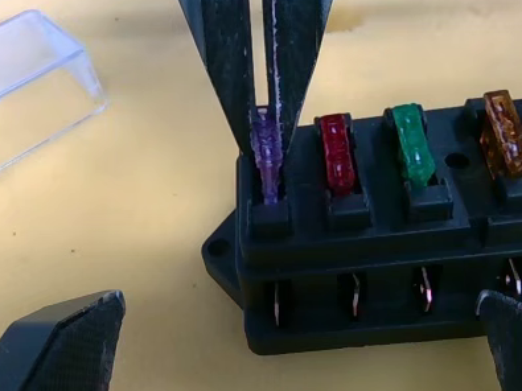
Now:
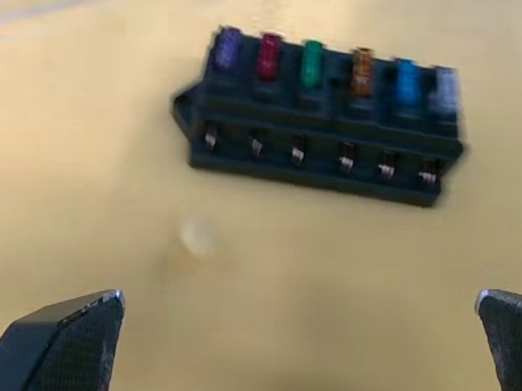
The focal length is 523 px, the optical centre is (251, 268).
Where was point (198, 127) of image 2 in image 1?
[253, 292]
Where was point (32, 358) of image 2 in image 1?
on the gripper
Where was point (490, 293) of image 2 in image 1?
on the gripper
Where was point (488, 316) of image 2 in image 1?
on the gripper
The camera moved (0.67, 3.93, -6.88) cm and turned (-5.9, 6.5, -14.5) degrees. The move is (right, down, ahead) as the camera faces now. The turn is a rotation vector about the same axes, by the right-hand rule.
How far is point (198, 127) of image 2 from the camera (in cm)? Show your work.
Same point in image 1: (253, 292)
Lens distortion: small
Without the rotation = (253, 292) rotated by (5.9, -6.5, 14.5) degrees = (195, 231)
Parallax in y = 231 - 127 = 104 px
Pixels from centre = 231 - 268 = -37 px
Depth = (focal length * move down - pixels from centre * move ahead) / parallax = (523 * 3.93 - (-37) * (-6.88)) / 104 = (2055.39 - 254.56) / 104 = 1800.83 / 104 = 17.3 cm
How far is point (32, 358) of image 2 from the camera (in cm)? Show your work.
Same point in image 1: it moves with the camera, so can't triangulate
Estimated depth: about 6.8 cm
